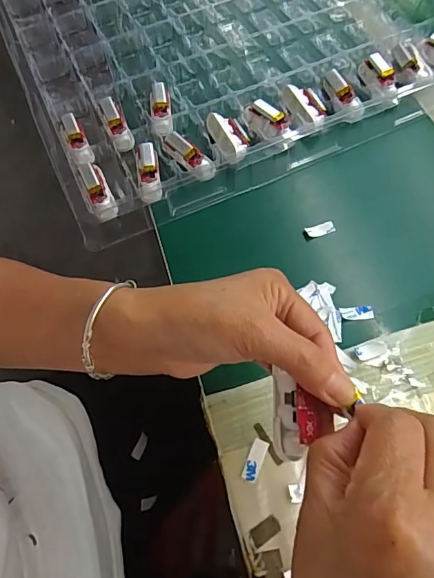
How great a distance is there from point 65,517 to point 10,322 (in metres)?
0.174

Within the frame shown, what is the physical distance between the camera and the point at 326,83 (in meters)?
0.449

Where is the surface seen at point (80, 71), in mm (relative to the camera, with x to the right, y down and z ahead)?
(-157, -253, 467)

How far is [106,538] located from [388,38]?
1.821ft

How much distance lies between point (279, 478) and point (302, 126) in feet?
0.963

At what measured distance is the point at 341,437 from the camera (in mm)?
228

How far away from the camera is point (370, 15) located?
1.649ft

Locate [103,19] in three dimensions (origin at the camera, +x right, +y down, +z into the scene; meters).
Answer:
(-0.146, -0.348, 0.515)

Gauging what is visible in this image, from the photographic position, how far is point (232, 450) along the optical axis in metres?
0.332

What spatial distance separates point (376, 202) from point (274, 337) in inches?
9.31

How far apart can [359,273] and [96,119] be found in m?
0.300

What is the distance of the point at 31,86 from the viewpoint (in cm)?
43.2

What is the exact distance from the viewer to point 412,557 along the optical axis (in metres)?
0.161

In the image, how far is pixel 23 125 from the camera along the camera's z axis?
1427 millimetres

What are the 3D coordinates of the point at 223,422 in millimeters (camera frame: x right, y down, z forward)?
(2, 90, 339)

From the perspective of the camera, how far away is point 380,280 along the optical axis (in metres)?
0.384

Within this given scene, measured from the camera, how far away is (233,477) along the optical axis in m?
0.325

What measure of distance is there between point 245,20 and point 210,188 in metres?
0.266
